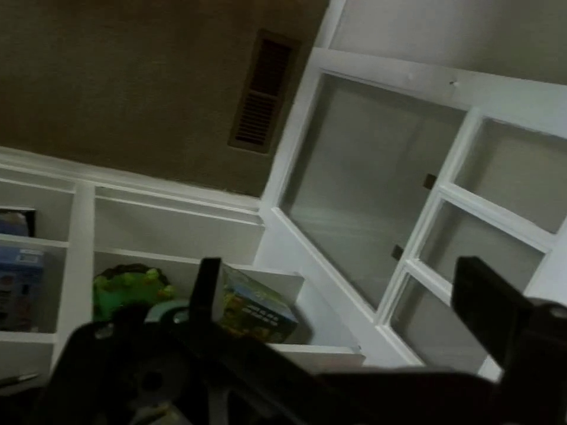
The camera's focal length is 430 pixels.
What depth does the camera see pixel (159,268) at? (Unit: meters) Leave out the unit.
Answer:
0.909
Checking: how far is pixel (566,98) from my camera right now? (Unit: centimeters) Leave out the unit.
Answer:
54.8
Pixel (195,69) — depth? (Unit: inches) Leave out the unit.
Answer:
46.2
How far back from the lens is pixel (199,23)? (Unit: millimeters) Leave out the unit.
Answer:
1130
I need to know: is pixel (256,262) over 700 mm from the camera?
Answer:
yep
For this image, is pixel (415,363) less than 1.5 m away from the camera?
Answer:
yep
